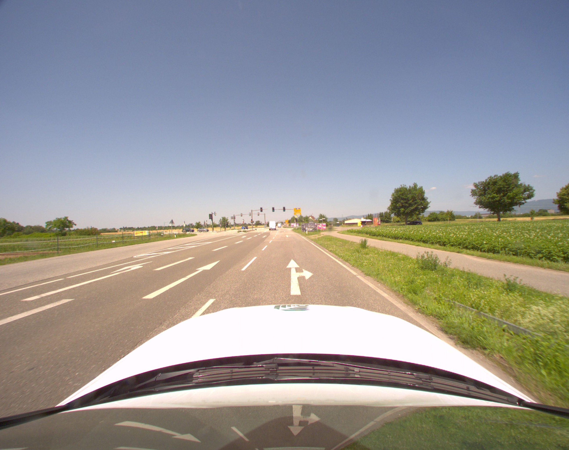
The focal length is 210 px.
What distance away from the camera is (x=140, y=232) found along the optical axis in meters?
41.6

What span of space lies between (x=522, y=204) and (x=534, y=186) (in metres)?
5.65

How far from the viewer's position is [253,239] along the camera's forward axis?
80.1 ft

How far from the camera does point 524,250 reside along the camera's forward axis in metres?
9.47

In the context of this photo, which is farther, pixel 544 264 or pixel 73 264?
pixel 73 264

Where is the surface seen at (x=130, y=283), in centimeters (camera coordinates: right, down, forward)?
(-429, 161, 579)

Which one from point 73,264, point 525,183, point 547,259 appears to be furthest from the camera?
point 525,183

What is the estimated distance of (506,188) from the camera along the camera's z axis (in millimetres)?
50976

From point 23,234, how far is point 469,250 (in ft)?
415

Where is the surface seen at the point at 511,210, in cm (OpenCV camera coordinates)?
(5752, -346, 5497)

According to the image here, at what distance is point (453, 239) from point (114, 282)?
17.1 metres

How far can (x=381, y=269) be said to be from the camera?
6700 mm

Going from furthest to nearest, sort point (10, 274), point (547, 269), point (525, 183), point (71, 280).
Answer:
point (525, 183) → point (10, 274) → point (547, 269) → point (71, 280)

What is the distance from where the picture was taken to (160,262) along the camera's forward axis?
9363mm

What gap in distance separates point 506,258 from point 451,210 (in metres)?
64.1

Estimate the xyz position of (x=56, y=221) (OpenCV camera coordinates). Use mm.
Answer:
(-79817, -891, 73254)

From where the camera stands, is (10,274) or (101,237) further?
(101,237)

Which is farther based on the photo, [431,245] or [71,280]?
[431,245]

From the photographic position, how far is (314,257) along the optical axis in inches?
382

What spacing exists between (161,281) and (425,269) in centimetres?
773

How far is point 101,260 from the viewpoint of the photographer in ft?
34.8

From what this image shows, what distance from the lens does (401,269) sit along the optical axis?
21.6 feet

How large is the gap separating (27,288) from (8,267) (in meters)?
8.49
